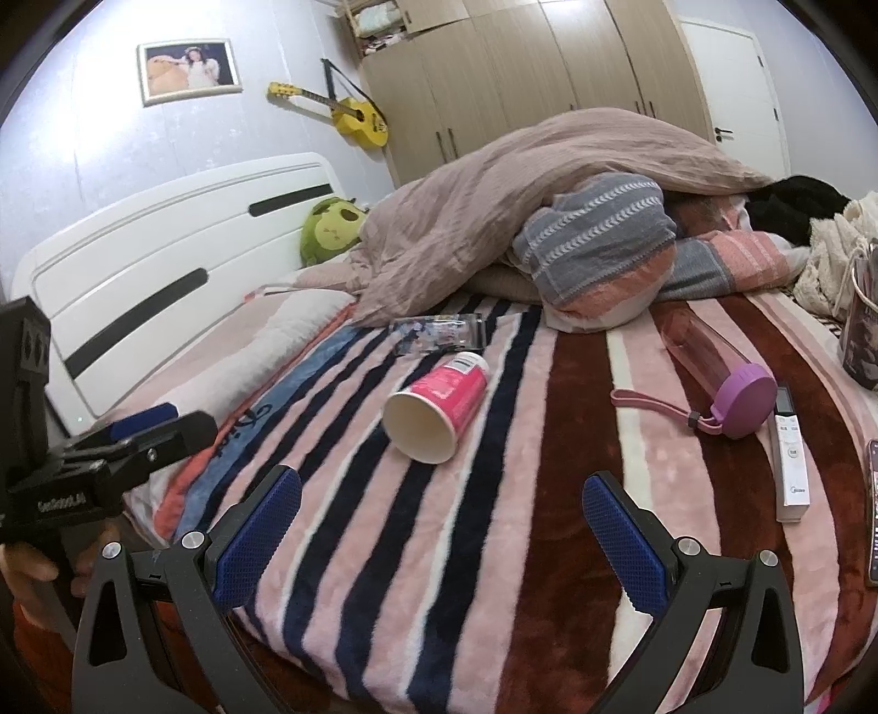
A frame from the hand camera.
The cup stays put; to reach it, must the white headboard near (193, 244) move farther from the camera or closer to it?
closer

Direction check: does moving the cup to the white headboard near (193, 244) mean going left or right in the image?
left

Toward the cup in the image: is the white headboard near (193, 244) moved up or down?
down

